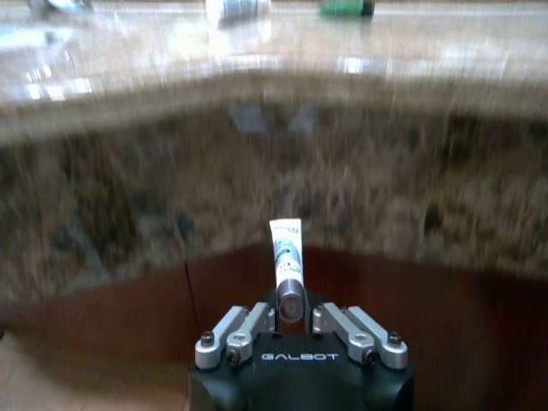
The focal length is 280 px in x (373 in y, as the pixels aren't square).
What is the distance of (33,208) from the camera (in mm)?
330

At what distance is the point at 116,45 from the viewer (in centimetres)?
36.9

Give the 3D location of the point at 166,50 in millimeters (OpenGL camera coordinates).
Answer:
(-136, 149, -341)

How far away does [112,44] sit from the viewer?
1.229 ft

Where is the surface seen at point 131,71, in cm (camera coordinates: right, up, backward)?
(-15.0, 10.8, -28.5)

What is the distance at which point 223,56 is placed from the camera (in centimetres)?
32.0

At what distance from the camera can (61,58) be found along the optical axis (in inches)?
12.99

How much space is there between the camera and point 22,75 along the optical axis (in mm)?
288

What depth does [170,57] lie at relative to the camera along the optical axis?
1.056 feet

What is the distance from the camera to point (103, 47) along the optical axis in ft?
1.201

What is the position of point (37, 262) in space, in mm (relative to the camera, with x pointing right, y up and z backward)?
(-298, -47, -344)

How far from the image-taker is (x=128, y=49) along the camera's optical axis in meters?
0.351
